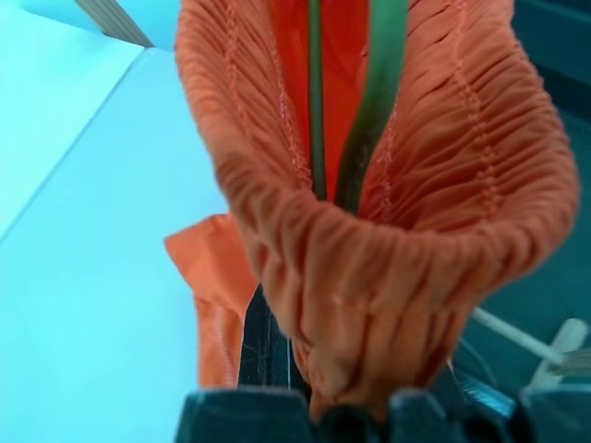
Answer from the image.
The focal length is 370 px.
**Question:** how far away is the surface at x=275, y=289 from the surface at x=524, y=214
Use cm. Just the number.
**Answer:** 6

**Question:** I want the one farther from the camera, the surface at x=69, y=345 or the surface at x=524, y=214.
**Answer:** surface at x=69, y=345

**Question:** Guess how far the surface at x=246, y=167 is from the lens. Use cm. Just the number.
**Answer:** 8

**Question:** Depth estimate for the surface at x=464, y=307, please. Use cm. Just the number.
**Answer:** 8

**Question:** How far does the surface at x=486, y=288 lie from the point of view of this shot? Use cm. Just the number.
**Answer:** 7

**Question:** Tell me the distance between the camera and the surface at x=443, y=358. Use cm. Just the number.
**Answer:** 8

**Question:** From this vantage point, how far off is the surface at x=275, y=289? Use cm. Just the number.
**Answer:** 8

